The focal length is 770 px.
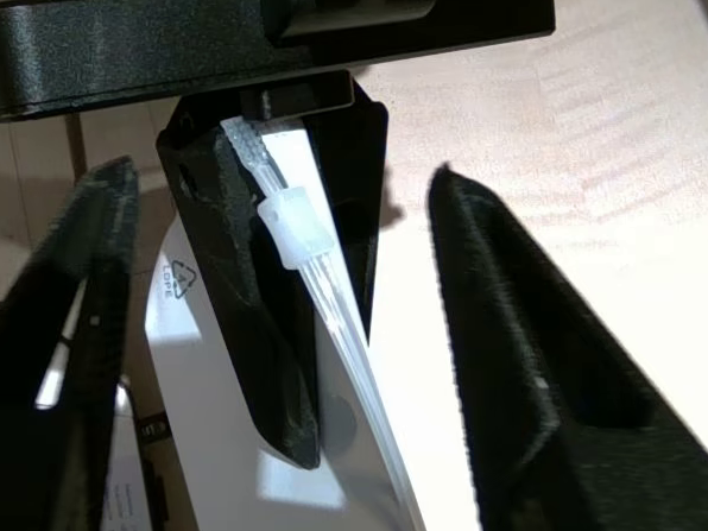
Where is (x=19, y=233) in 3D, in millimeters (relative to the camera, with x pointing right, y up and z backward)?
(-480, 45, -1035)

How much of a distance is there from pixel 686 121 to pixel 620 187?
0.137 feet

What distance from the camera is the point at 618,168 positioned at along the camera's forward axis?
31.5cm

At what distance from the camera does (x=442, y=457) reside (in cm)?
27.6

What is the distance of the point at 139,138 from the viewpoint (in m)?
1.094

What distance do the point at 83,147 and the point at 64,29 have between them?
3.374 feet

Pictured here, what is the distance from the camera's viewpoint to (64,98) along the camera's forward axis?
0.112 meters

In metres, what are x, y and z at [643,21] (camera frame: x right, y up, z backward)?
(0.118, 0.102, -0.334)

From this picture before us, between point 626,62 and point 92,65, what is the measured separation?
0.267 m

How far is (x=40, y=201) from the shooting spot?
1049 mm

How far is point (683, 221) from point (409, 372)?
0.407 ft

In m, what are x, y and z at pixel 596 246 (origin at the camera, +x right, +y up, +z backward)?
(0.089, 0.008, -0.306)

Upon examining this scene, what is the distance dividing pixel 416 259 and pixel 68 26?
0.635ft

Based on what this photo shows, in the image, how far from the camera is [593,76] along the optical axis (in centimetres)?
32.3

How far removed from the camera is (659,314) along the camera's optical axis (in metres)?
0.304

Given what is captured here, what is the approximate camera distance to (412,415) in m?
0.277

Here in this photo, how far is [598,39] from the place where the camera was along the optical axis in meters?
0.328

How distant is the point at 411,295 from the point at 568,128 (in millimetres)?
95
